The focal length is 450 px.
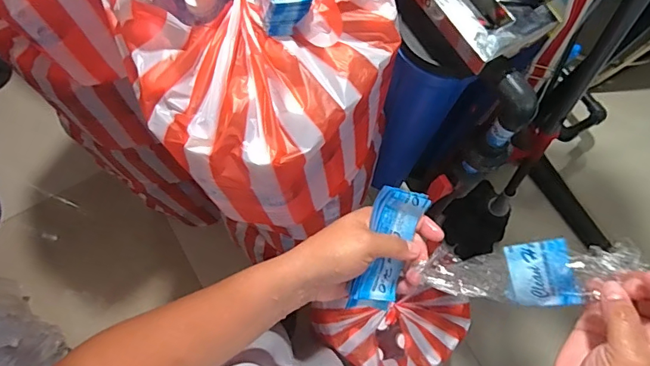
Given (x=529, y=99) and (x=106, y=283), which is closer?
(x=529, y=99)

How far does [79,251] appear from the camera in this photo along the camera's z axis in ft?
5.206

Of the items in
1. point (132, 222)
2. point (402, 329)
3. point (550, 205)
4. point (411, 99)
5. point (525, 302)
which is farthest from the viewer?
point (132, 222)

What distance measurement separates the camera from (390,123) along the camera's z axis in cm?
70.3

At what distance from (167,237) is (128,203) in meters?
0.197

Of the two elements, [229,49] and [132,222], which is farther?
[132,222]

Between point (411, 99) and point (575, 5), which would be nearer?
point (575, 5)

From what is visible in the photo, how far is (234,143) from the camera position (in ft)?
1.420

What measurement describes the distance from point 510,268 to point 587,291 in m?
0.059

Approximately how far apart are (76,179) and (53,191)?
0.077 m

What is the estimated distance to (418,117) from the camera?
2.247 feet

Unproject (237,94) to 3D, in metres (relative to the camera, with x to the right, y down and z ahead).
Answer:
(-0.085, -0.086, 0.436)

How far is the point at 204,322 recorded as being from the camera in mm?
368

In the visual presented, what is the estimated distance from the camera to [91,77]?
2.157 ft

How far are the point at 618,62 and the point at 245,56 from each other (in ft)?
4.843

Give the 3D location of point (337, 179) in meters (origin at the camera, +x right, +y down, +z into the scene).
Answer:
(0.017, -0.004, 0.604)

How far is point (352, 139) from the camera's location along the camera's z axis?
0.556 metres

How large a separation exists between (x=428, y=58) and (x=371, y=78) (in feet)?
0.287

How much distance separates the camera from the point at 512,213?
1439 mm

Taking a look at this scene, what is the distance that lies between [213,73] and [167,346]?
0.251 meters

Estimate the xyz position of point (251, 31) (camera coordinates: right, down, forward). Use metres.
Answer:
(-0.075, -0.155, 0.462)

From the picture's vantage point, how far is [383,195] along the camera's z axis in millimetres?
375

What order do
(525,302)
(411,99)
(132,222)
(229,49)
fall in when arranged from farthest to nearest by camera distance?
(132,222) > (411,99) > (229,49) > (525,302)
